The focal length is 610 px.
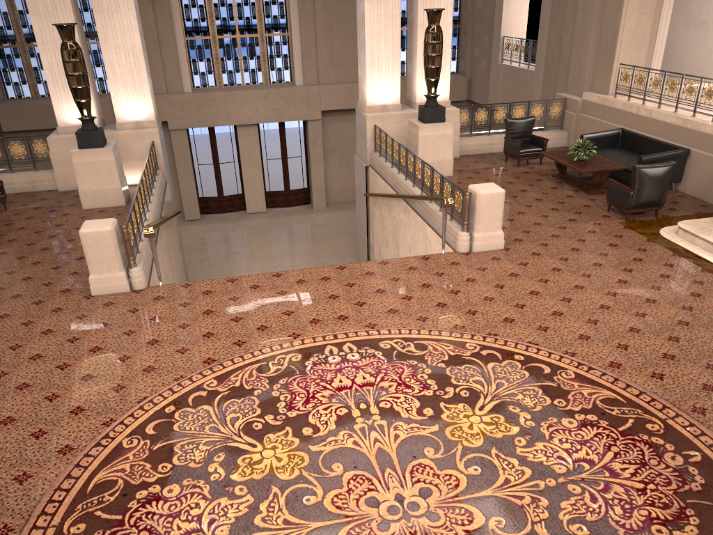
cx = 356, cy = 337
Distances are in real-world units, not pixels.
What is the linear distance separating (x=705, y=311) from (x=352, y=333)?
3.80 m

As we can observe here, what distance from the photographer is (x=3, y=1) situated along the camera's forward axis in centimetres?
1608

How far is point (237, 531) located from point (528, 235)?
6.28 m

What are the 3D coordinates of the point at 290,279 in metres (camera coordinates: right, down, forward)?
(-0.83, -0.72, 7.64)

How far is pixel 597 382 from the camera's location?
18.1 feet

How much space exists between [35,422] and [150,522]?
69.0 inches

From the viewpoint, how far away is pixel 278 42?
58.9 ft

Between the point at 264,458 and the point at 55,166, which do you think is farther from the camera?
the point at 55,166

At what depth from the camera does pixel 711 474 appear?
4.44 m

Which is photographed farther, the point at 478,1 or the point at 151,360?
the point at 478,1

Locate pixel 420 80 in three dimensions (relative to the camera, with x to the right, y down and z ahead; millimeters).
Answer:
(1281, -5117, 12197)

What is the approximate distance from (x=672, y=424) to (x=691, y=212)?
5.78 metres

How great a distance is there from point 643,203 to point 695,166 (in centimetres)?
184

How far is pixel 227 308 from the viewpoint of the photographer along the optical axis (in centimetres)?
698

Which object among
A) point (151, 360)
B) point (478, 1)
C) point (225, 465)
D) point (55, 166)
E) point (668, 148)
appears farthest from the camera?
point (478, 1)

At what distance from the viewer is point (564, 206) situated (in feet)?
32.2

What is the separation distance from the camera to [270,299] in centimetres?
717

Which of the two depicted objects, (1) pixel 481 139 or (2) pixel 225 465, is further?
(1) pixel 481 139

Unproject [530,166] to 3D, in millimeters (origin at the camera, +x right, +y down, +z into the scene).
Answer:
(3411, -3345, 11998)

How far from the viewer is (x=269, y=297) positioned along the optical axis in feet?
23.7

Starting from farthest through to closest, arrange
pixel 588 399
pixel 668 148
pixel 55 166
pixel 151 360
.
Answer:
pixel 55 166, pixel 668 148, pixel 151 360, pixel 588 399

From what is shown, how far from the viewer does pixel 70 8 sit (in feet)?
34.0

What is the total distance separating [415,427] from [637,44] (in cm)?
1084
